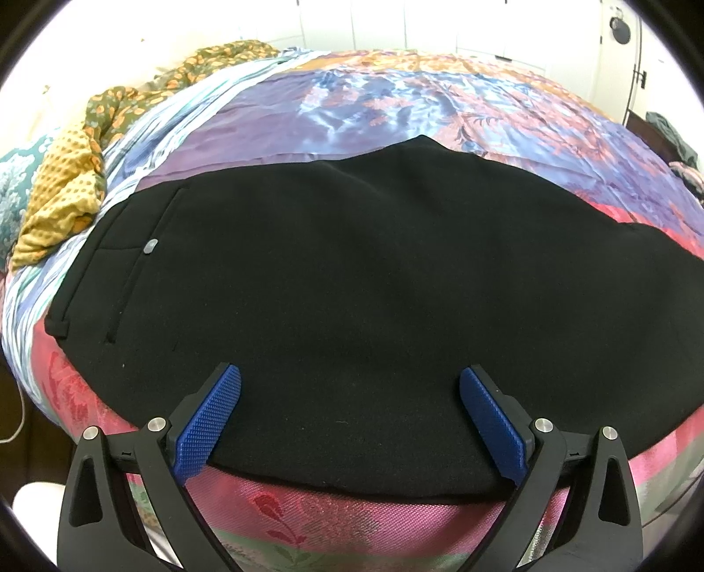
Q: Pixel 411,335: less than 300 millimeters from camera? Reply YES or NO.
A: YES
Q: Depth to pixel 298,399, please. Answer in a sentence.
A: Looking through the camera, pixel 298,399 is about 9.6 centimeters away.
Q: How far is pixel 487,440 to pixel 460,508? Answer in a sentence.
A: Measured in 3D, the distance from pixel 487,440 to pixel 460,508 is 2.9 centimeters.
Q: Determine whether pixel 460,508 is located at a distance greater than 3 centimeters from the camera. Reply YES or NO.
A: YES
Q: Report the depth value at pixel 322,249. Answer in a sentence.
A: Pixel 322,249 sits 14.1 centimeters from the camera.
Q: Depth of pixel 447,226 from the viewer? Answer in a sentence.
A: The distance between the lens and pixel 447,226 is 14.7 centimeters.
